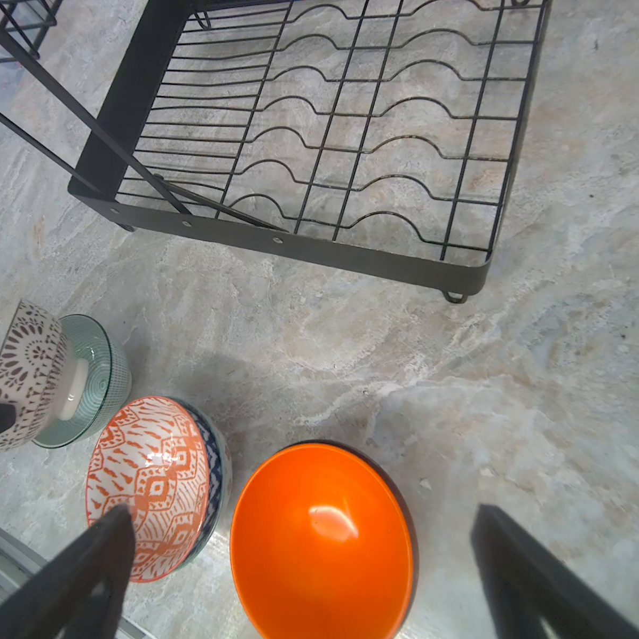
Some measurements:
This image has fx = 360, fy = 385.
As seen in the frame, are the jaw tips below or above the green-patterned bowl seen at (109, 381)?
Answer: below
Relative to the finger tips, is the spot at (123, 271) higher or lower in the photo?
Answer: higher
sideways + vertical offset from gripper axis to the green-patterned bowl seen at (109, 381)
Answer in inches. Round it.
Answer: 6 in to the left, then 4 in down
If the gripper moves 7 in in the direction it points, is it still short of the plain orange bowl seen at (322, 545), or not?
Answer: no
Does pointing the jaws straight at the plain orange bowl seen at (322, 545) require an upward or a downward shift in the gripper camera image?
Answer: down
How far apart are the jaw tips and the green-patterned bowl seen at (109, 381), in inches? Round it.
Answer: ~11 in
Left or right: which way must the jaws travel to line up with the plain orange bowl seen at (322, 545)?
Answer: right
